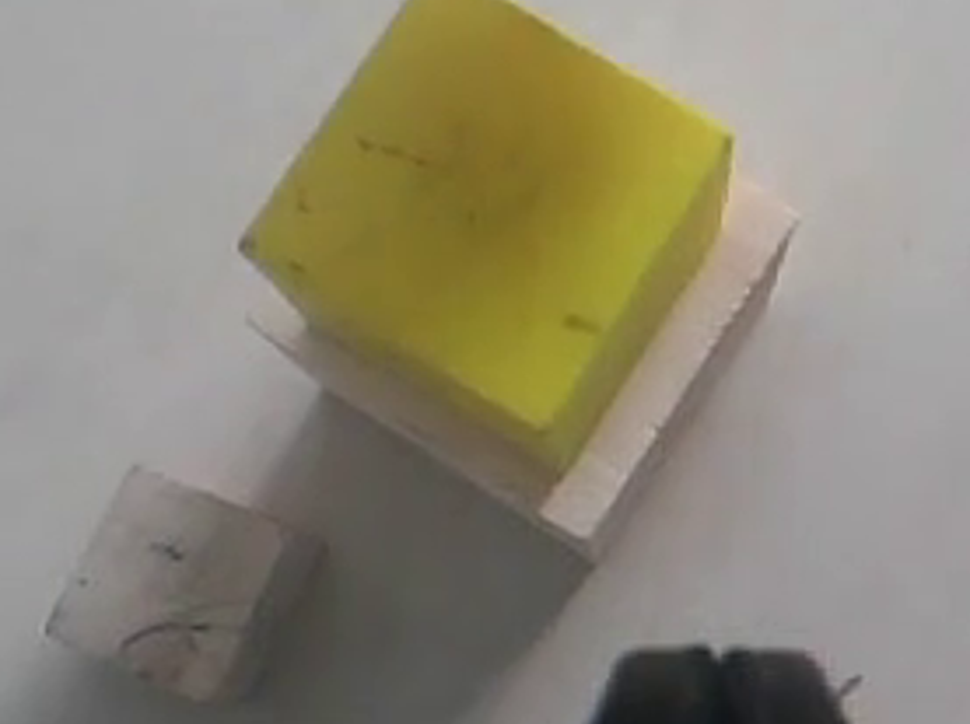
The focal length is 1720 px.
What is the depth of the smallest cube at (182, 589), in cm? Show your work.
Physical size ≈ 4.4 cm
Edges: (88, 542), (276, 636)
Apparent size = sqrt((276 - 88)^2 + (636 - 542)^2) = 210 px
Depth = focal length * physical size / apparent size = 1720 * 4.4 / 210 = 36.0 cm
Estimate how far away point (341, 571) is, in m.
0.41
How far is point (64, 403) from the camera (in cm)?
41.1
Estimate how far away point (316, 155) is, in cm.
28.1
